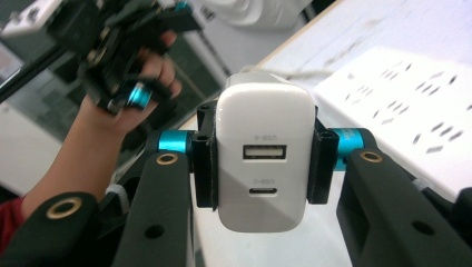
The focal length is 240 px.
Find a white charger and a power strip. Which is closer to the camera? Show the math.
White charger: pixel (264, 117), depth ≈ 7.9 cm
Power strip: pixel (397, 94), depth ≈ 19.9 cm
Depths: 7.9 < 19.9
Closer to the camera: white charger
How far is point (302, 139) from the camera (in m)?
0.083
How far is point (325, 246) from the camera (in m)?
0.176
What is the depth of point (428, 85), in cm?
18.7
